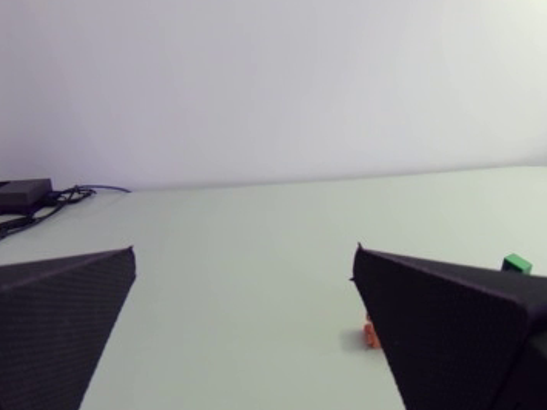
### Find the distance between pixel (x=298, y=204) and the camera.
26.8 inches

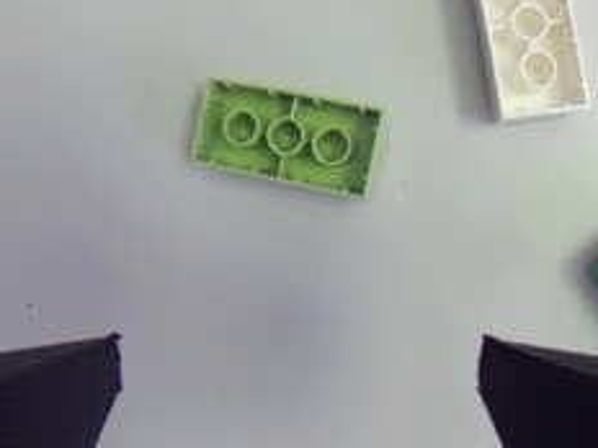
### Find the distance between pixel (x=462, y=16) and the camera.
7.9 inches

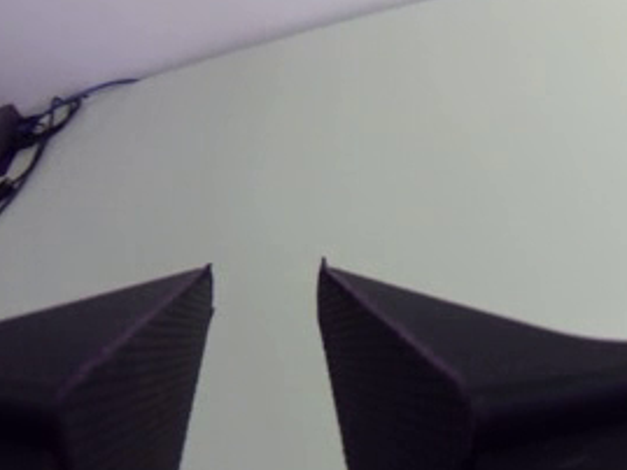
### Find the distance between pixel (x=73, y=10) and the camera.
25.6 inches

